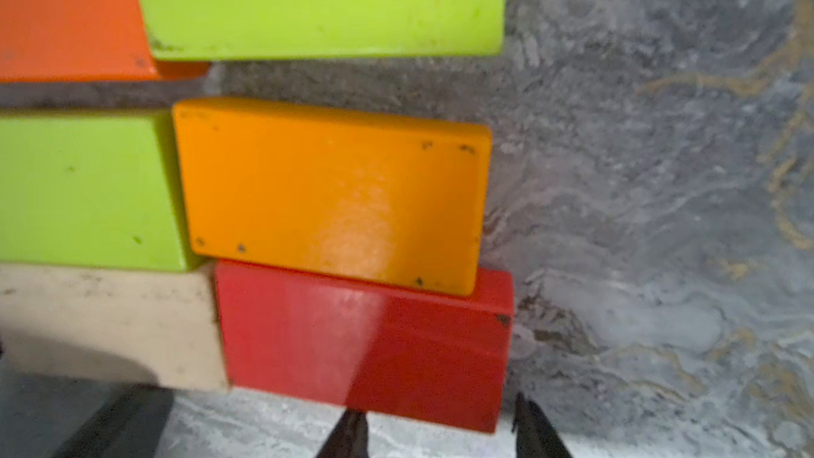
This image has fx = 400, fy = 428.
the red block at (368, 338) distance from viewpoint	3 inches.
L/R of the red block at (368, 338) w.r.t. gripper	Left.
